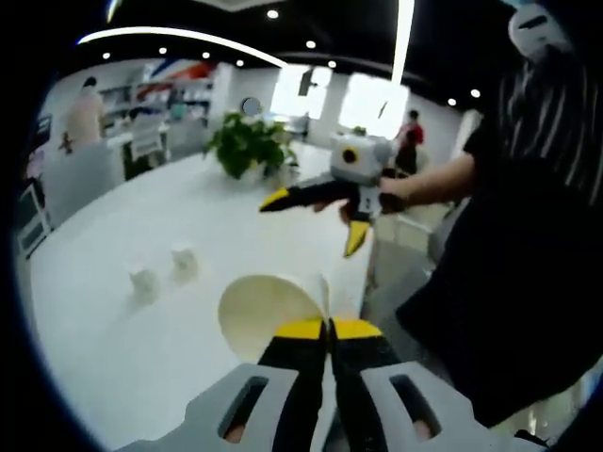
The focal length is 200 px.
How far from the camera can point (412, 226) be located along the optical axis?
52.70 inches

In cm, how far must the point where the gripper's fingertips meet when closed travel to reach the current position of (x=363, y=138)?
25.2

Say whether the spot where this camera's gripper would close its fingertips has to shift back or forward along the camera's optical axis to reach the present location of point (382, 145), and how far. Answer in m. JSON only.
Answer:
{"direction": "forward", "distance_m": 0.149}

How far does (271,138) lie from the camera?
2.343ft

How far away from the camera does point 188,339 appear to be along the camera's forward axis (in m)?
0.271

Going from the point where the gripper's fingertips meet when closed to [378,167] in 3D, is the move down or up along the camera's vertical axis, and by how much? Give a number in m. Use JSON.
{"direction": "up", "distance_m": 0.148}

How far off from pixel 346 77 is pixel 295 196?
5.733m

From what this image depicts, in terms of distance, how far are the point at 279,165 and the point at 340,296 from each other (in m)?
0.583

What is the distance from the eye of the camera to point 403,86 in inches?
155.52

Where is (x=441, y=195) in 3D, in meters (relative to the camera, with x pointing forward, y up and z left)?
(0.339, 0.071, -0.229)

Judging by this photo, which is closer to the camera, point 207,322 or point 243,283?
point 243,283

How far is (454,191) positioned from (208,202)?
758mm

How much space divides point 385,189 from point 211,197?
2.158 ft

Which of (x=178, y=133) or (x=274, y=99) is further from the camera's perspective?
(x=274, y=99)

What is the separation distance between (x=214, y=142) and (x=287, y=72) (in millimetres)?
5578

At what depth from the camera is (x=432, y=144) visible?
175.30 inches

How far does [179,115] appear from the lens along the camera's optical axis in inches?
94.98

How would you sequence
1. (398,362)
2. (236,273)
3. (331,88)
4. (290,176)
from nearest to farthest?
1. (398,362)
2. (236,273)
3. (290,176)
4. (331,88)

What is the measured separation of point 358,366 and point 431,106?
5.931 metres

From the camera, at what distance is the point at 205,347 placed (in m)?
0.272

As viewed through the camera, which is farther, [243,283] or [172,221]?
[172,221]

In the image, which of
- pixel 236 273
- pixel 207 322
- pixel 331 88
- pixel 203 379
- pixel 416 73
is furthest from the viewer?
pixel 331 88

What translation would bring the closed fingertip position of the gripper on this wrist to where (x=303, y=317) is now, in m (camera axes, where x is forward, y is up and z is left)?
(-0.025, 0.005, 0.008)

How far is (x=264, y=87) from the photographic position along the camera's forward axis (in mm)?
4606

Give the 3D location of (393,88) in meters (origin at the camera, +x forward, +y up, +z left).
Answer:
(4.060, 3.795, -1.833)

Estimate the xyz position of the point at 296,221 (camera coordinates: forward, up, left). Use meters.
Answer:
(0.683, 0.035, 0.093)

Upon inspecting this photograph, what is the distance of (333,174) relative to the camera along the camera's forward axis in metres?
0.313
